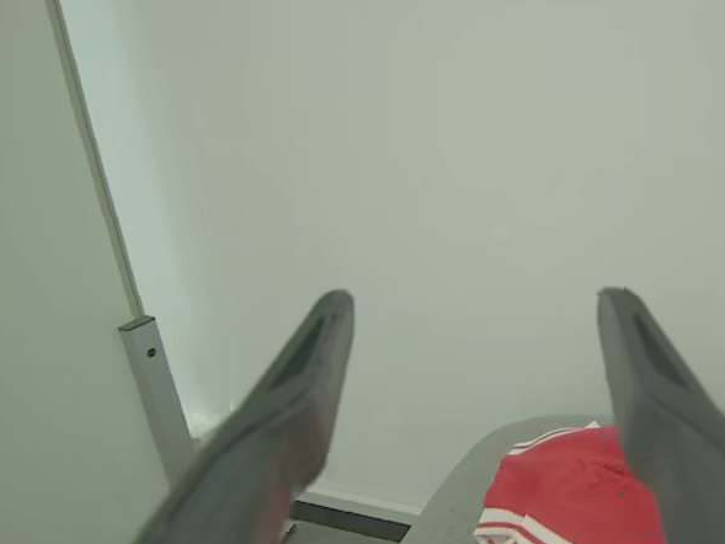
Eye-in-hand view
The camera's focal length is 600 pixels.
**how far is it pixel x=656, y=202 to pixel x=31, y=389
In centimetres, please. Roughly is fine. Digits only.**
76

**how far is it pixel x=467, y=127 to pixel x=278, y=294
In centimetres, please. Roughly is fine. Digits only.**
36

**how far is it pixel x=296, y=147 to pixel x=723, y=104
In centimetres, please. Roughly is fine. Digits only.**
50

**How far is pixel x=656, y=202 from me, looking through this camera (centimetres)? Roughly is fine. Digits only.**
57

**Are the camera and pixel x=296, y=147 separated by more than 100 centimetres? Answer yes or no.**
no

